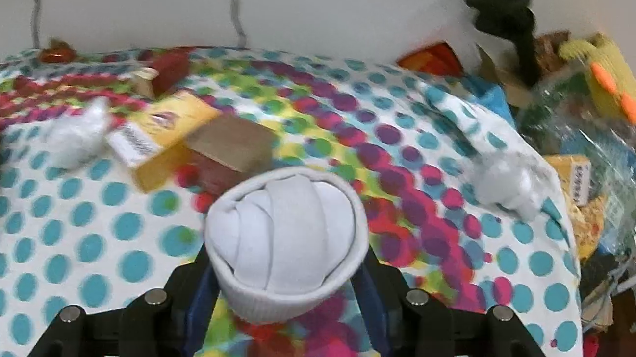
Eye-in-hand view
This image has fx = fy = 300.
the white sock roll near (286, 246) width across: 2 in
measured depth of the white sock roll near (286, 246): 3 in
